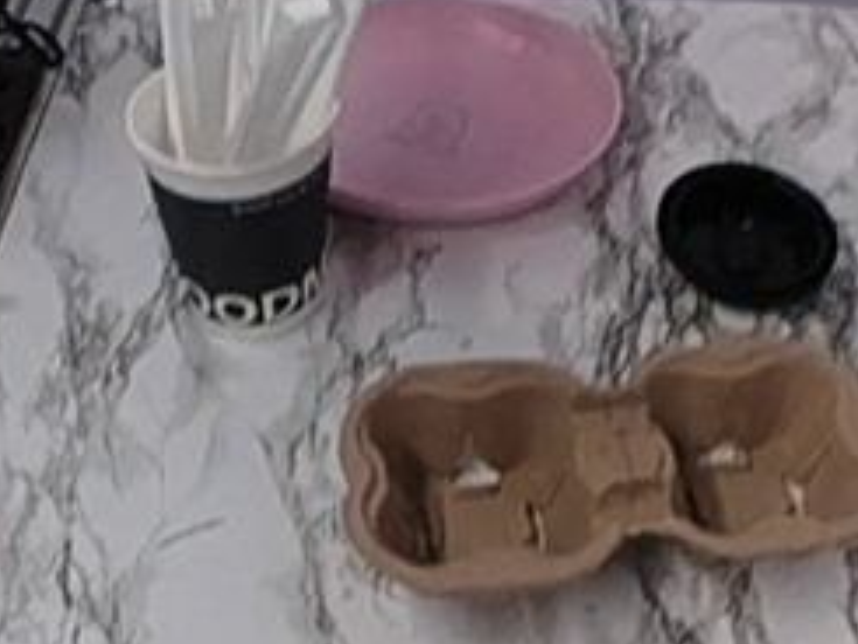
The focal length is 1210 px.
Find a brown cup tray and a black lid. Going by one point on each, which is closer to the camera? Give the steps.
Brown cup tray: at (502, 481), depth ~ 49.1 cm
Black lid: at (751, 236), depth ~ 58.9 cm
Comparison: 49.1 < 58.9
Closer: brown cup tray
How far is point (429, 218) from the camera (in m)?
0.582
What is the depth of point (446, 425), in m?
0.478
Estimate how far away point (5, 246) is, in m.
0.575
